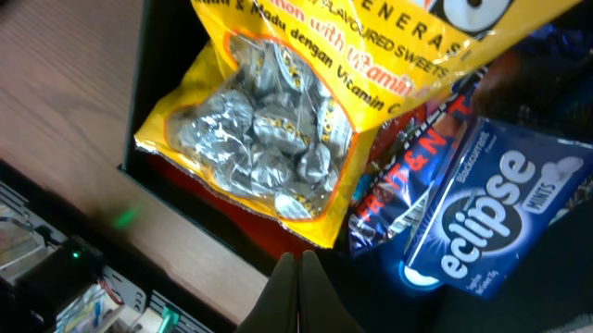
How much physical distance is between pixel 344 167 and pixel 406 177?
4.2 centimetres

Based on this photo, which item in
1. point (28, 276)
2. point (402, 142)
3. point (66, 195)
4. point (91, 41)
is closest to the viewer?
point (402, 142)

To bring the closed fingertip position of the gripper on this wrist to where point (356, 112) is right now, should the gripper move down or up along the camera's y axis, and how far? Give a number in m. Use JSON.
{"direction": "up", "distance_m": 0.052}

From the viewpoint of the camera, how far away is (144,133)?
0.135 meters

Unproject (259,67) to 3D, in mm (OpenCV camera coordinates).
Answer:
(-13, -36, 111)

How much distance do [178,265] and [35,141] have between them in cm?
21.8

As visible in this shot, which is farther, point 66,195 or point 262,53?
point 66,195

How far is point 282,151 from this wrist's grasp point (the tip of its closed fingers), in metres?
0.049

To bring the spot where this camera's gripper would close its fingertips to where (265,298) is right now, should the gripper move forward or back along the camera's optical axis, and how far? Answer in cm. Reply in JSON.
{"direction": "back", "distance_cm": 3.1}

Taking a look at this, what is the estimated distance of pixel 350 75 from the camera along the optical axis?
9.0cm

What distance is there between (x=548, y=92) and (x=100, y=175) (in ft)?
1.227

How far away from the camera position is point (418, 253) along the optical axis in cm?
13.3

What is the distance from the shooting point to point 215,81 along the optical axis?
4.93 inches

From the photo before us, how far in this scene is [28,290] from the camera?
32.6 cm

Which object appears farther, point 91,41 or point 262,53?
point 91,41

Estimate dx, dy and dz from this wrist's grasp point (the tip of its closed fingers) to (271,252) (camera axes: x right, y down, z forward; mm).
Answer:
(-12, 14, 73)

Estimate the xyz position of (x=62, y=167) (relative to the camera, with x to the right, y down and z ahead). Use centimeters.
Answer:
(-27.0, 0.3, 34.8)

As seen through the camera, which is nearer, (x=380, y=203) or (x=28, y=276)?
(x=380, y=203)

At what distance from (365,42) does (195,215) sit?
12.6 centimetres

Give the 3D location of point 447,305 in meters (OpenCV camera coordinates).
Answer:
(0.083, 0.077, 0.162)

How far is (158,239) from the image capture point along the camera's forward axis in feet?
1.123

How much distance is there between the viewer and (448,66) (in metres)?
0.078

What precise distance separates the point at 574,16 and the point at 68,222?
494 millimetres

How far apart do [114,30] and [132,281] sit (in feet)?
0.953

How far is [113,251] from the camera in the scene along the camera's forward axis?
1.256 ft

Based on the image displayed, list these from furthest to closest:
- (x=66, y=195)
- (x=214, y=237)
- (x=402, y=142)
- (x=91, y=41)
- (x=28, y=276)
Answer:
(x=66, y=195), (x=28, y=276), (x=91, y=41), (x=214, y=237), (x=402, y=142)

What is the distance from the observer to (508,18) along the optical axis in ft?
0.224
